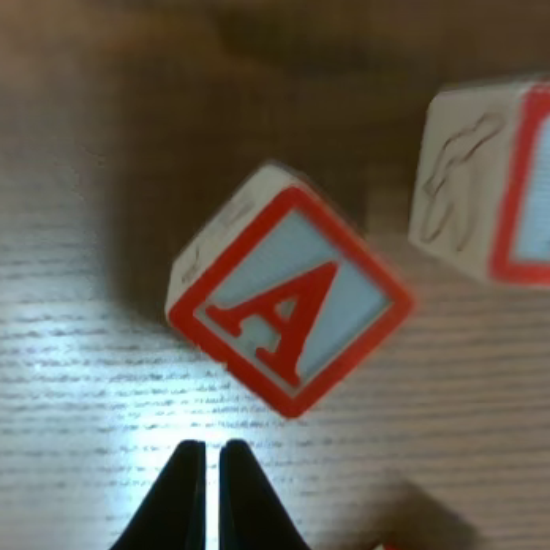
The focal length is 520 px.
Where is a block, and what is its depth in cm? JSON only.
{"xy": [288, 301], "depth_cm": 8.1}
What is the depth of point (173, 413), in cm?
12.1
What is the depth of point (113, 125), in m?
0.101
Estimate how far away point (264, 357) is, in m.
0.084
